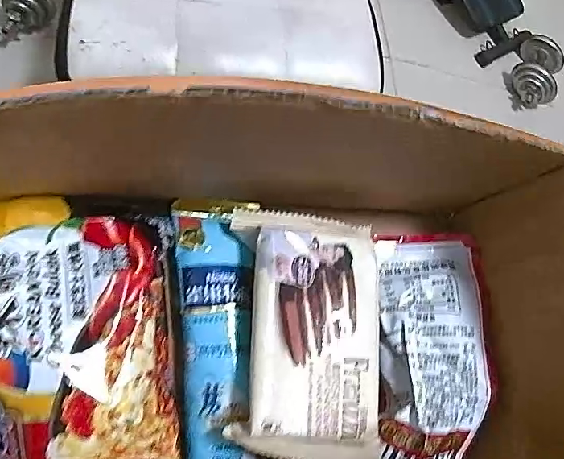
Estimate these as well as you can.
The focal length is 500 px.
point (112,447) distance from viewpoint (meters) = 0.182
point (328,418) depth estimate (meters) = 0.205
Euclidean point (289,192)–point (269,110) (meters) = 0.082
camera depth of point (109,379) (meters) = 0.184
